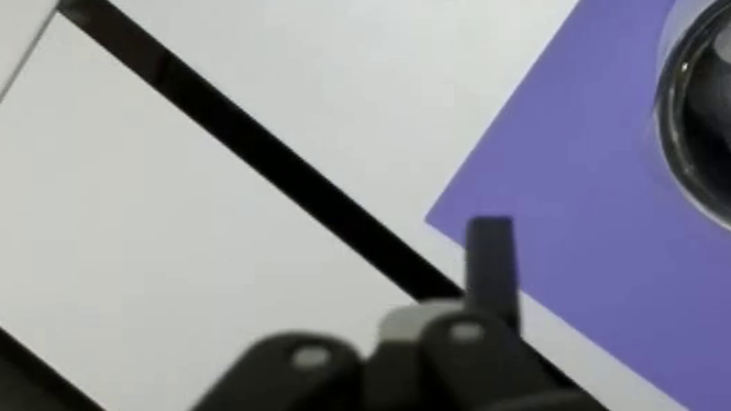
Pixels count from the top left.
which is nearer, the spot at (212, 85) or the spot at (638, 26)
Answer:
the spot at (638, 26)
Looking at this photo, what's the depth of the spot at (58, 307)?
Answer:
20 inches
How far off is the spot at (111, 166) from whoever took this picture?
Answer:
19 inches
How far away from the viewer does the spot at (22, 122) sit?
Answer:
19 inches
